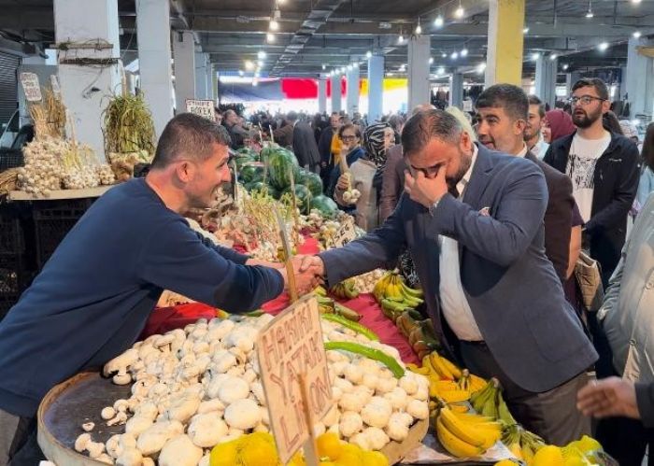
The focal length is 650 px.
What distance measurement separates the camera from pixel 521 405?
2.52m

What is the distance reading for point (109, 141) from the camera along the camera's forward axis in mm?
6082

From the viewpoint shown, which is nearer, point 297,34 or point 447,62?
point 297,34

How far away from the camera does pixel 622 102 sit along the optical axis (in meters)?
20.1

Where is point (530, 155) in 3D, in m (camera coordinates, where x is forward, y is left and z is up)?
(3.27, -1.01, 0.39)

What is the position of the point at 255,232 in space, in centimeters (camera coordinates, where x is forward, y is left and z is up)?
(477, 52, 1)

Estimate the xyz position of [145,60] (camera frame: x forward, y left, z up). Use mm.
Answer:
(11820, 3281, 3121)

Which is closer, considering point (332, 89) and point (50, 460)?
point (50, 460)

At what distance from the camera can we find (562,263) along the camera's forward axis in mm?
3156

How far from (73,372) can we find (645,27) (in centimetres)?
2152

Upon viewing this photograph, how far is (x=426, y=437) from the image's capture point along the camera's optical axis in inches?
82.1

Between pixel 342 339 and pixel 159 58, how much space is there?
10754mm

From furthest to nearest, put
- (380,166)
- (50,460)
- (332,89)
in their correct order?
(332,89) → (380,166) → (50,460)

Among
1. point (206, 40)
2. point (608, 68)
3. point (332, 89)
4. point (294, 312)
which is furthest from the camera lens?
point (332, 89)

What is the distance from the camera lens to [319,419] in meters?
1.47

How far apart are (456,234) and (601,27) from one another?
20654mm

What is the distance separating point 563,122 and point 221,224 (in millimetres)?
4128

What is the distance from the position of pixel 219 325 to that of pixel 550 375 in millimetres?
1239

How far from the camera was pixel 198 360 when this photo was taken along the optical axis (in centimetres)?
204

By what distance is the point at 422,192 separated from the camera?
2336mm

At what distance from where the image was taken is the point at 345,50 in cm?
2775

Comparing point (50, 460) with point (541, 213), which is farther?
point (541, 213)

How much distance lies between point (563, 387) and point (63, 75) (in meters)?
6.09
